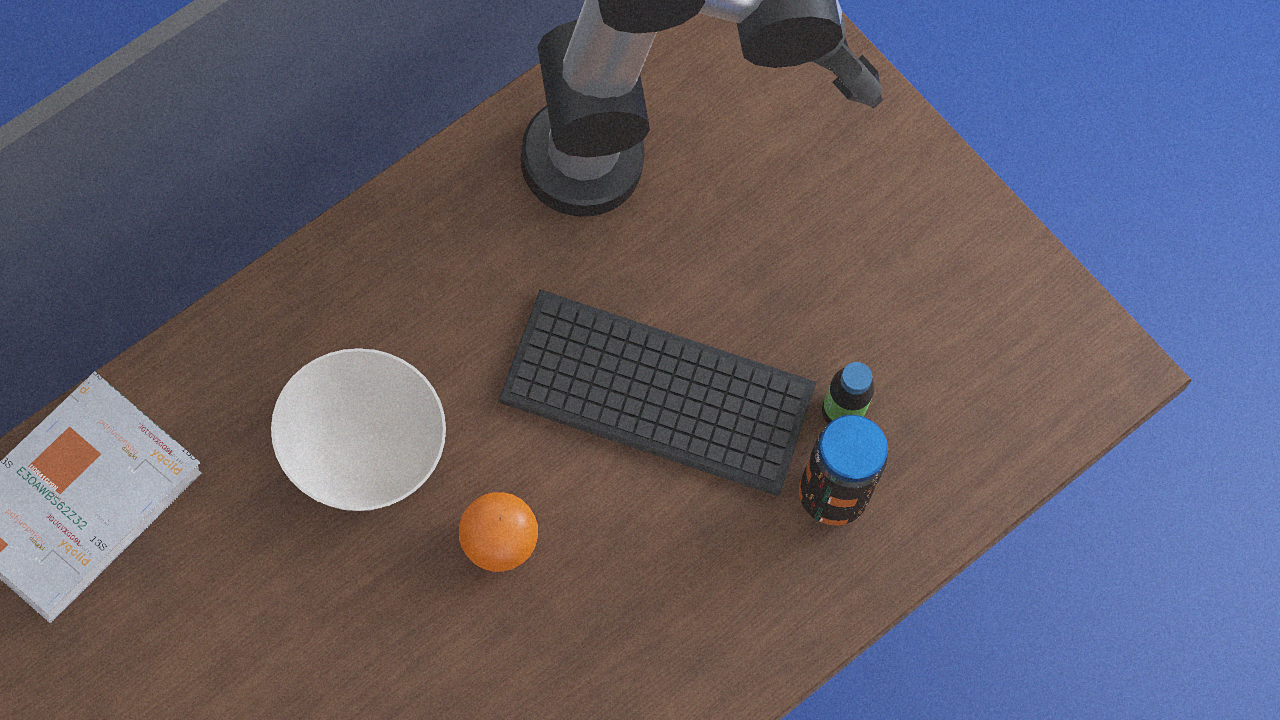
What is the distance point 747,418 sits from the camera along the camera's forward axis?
2973 millimetres

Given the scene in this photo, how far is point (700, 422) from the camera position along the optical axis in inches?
116.67

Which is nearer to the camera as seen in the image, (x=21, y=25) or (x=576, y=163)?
(x=576, y=163)

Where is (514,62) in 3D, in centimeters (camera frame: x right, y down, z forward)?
(-15.2, -36.0, 352.8)

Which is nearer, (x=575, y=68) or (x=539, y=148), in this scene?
(x=575, y=68)

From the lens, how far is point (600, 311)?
118.29 inches

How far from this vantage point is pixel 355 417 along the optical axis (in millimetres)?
2945

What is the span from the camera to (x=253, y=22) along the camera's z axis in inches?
116.09

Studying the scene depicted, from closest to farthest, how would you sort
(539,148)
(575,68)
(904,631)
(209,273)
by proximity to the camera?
1. (575,68)
2. (539,148)
3. (209,273)
4. (904,631)

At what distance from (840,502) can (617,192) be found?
414 millimetres

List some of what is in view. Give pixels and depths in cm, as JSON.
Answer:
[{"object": "keyboard", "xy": [658, 392], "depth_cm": 297.2}, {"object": "bowl", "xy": [358, 429], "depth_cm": 294.0}]

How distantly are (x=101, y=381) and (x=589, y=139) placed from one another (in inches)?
21.37

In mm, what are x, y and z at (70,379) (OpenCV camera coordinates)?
(-652, 22, 3341)

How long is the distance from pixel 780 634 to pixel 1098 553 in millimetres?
1100

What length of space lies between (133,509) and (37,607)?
0.13 m

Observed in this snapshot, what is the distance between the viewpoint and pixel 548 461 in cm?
295.0

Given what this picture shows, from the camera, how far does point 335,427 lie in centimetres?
293.9

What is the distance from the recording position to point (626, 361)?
2982 millimetres
